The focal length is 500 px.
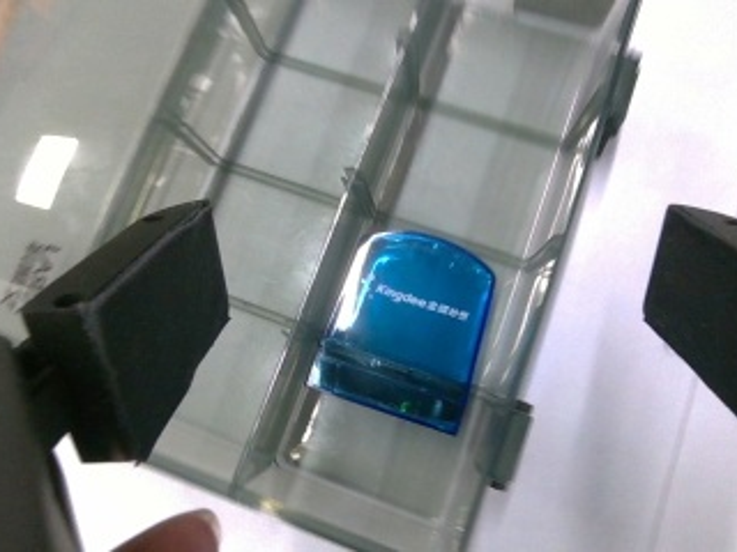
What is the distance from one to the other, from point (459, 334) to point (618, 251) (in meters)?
0.071

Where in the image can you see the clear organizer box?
(261, 127)

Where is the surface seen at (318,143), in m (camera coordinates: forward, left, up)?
(0.197, 0.019, 0.052)

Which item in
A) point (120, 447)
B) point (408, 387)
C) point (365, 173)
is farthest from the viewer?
point (365, 173)

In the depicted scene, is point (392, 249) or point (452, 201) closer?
point (392, 249)

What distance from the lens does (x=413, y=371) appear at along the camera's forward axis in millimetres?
156

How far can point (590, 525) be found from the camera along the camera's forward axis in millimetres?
163

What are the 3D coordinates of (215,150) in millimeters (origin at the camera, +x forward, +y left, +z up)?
(201, 60, 50)

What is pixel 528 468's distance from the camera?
0.169 metres

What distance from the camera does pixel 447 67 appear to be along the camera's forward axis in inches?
7.70

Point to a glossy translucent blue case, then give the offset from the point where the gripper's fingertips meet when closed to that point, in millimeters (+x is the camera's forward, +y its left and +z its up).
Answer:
(408,332), offset (51, -1, -22)

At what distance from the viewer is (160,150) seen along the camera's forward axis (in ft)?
0.672

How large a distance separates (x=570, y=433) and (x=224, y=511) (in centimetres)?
12.4

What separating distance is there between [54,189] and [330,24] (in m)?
0.130

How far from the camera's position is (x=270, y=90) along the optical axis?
0.204 m

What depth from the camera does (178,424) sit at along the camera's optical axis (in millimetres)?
186

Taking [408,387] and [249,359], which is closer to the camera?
[408,387]

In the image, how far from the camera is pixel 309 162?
0.645 feet

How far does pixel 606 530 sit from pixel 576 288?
0.272 ft
